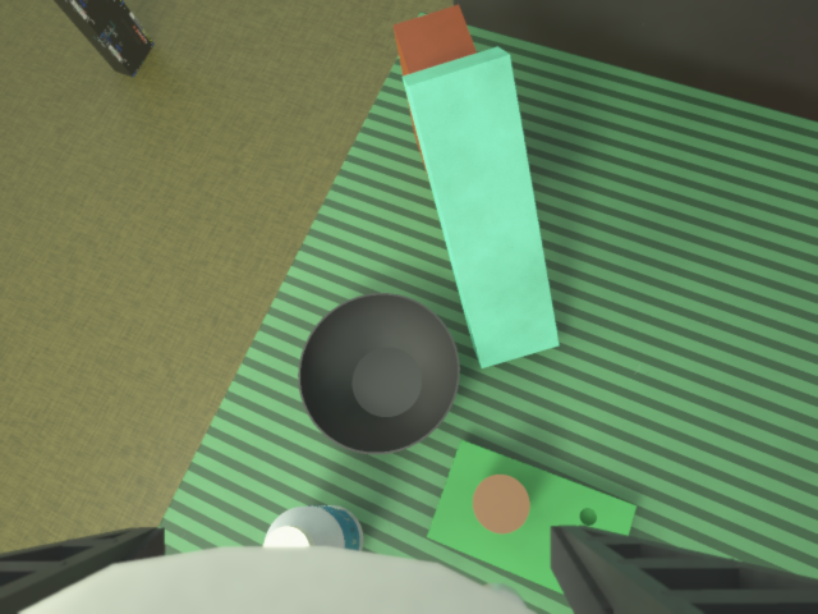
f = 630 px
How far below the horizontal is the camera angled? 72°
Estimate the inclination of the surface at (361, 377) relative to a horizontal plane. 0°
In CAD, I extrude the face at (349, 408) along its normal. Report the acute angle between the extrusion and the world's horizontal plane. 47°
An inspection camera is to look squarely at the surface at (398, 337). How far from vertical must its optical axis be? 43°
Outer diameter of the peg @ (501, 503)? 38 mm
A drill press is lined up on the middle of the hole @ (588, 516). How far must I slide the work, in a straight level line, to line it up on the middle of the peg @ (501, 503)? 65 mm
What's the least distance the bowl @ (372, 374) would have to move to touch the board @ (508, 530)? 26 mm
